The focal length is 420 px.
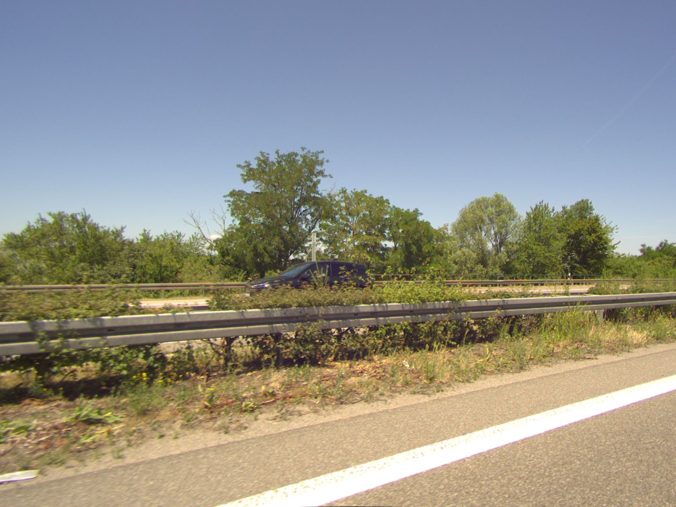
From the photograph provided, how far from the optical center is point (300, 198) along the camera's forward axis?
110 ft

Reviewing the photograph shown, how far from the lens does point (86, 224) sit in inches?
1011

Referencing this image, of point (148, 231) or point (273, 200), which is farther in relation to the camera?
point (148, 231)

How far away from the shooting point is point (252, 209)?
95.0 feet

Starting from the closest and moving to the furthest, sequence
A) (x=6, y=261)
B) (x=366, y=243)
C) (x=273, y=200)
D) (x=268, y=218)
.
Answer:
(x=6, y=261) → (x=273, y=200) → (x=268, y=218) → (x=366, y=243)

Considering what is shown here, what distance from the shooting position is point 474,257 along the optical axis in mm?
53985

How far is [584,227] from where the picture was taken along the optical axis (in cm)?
4976

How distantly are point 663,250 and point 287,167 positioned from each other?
72.5 metres

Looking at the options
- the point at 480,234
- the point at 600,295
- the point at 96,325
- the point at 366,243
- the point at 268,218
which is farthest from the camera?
the point at 480,234

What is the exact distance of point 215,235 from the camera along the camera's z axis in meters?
29.6

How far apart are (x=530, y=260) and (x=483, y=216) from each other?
777 centimetres

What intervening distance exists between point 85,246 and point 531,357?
26.1 m

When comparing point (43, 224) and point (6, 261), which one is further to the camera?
point (43, 224)

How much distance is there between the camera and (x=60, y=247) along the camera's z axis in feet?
77.0

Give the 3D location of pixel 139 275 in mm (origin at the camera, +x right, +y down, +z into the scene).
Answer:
(-10963, 1168, 23464)

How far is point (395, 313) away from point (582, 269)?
174 ft

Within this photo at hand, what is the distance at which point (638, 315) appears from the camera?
10.6 meters

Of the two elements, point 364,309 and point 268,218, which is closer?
point 364,309

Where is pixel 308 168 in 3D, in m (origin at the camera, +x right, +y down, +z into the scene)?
(-2.21, -6.11, 31.23)

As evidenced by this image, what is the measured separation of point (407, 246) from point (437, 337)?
2702 centimetres

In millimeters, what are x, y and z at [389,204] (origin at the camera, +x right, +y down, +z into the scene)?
(4839, -4419, 38931)

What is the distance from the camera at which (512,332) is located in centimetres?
738

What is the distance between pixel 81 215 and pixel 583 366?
2667cm
